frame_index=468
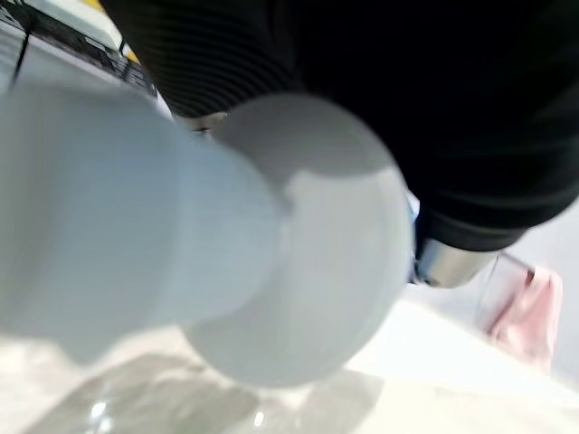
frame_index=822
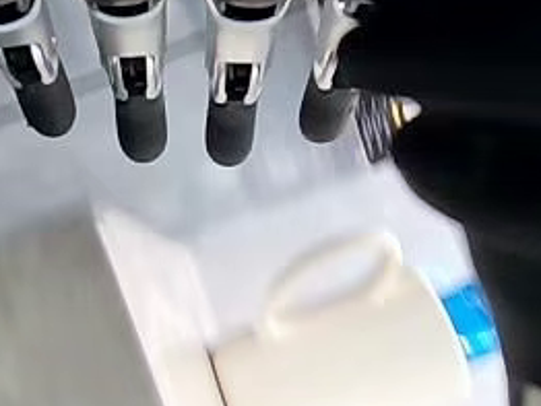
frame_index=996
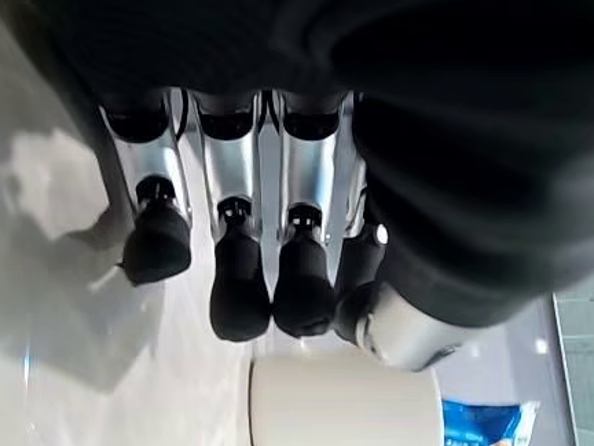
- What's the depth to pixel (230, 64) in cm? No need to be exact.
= 7
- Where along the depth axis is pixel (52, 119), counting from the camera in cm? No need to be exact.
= 10
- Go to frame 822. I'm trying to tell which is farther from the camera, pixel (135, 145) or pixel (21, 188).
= pixel (21, 188)
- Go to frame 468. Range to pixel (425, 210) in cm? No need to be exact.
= 7
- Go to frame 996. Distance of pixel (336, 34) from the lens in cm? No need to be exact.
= 6
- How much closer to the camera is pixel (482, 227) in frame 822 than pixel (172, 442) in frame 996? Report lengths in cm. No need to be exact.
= 9
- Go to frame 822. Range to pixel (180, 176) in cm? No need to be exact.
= 61
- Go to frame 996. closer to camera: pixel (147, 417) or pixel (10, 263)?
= pixel (10, 263)
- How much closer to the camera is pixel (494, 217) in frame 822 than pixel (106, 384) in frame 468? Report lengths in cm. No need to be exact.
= 7
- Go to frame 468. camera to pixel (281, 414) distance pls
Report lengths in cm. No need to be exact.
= 15
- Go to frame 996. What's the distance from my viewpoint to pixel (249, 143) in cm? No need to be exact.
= 12
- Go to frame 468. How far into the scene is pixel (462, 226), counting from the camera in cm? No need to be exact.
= 7
